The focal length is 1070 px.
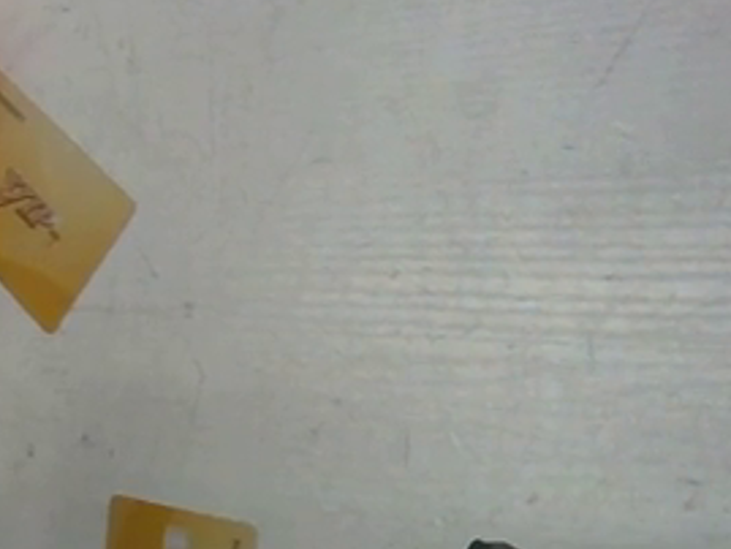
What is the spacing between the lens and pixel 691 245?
267 millimetres

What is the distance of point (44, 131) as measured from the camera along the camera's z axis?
349 millimetres

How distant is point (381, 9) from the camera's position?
304 mm

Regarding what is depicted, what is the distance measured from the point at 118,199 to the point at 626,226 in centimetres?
15.3

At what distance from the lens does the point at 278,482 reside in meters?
0.305

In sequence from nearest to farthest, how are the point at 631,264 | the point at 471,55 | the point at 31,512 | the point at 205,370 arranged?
the point at 631,264 → the point at 471,55 → the point at 205,370 → the point at 31,512

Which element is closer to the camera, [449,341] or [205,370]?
[449,341]

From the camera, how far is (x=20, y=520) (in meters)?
0.342

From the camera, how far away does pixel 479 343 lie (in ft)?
0.936

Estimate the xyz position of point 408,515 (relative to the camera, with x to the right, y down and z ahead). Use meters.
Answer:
(0.012, 0.065, 0.289)

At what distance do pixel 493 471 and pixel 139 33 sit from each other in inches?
6.73

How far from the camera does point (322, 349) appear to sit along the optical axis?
30.3 cm

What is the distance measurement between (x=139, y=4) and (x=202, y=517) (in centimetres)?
15.9

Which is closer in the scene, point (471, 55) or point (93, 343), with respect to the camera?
point (471, 55)

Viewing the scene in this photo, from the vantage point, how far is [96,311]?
1.100 feet

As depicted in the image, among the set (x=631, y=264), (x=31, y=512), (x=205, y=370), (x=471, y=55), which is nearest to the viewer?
(x=631, y=264)

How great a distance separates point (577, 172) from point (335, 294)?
70mm

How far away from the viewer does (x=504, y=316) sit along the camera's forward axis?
0.929 ft

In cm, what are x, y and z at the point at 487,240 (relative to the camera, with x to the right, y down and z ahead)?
(3.0, -0.8, 28.7)

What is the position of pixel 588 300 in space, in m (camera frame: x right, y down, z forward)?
(0.053, 0.007, 0.275)

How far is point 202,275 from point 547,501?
119 mm

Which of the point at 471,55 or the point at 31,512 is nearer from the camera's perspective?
the point at 471,55

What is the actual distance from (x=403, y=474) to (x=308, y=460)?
29 millimetres
